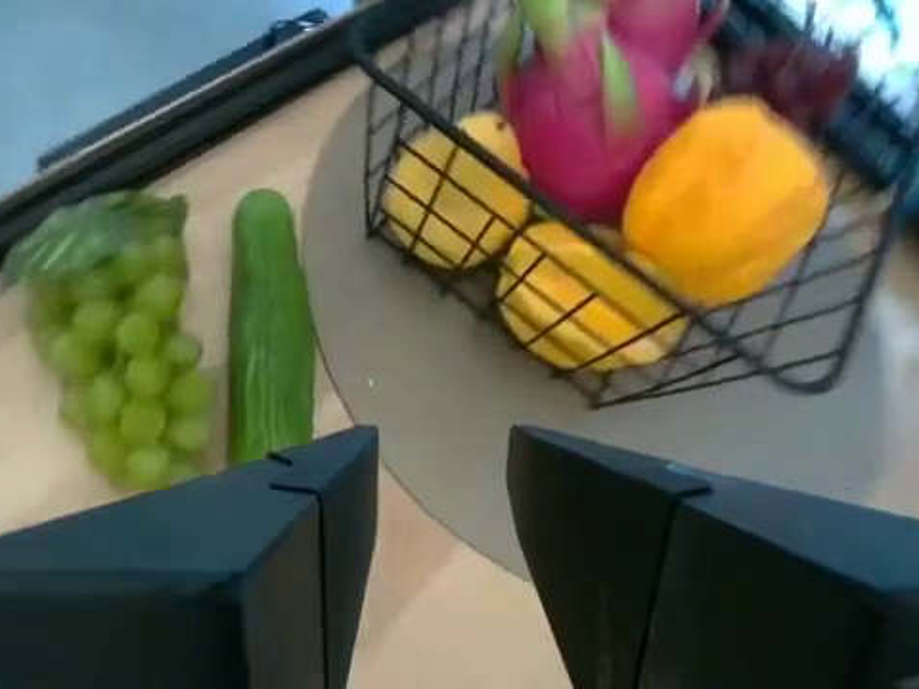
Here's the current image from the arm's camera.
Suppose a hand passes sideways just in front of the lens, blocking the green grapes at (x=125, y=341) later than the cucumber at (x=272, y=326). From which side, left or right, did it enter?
Right
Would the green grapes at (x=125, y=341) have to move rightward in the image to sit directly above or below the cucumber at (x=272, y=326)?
Yes
